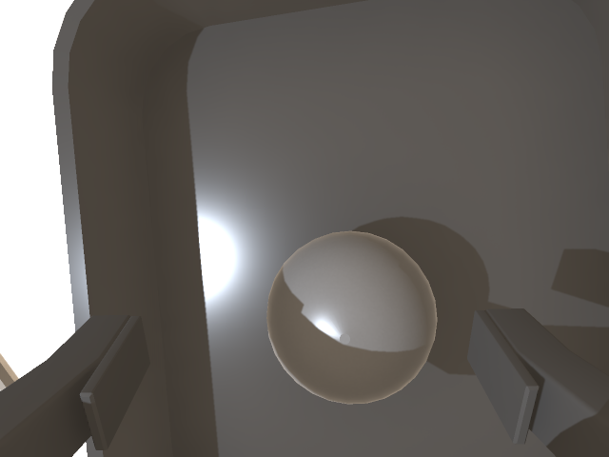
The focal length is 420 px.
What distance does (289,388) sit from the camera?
17.6cm

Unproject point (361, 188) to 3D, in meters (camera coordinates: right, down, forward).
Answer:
(0.023, -0.016, 0.168)

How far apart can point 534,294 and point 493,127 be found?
0.217ft

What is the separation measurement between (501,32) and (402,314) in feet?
0.383

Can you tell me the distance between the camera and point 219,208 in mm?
178

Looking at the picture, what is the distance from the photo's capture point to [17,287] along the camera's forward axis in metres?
0.198

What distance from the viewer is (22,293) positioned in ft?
0.650

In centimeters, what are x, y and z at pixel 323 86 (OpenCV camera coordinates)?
(0.8, -5.8, 16.9)

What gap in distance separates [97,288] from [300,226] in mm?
79

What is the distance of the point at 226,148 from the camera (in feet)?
0.579

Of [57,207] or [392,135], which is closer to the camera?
[392,135]

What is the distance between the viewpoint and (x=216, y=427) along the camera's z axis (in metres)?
0.182

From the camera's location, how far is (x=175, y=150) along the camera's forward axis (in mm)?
180

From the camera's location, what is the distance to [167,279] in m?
0.183

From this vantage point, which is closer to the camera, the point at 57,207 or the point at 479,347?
the point at 479,347

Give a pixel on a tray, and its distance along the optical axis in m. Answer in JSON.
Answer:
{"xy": [308, 153], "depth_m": 0.171}

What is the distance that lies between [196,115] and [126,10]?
1.78 inches

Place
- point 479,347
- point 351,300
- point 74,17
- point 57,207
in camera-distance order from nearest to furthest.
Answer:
1. point 479,347
2. point 351,300
3. point 74,17
4. point 57,207

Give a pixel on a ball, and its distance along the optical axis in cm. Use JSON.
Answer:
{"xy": [351, 317], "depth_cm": 11.5}
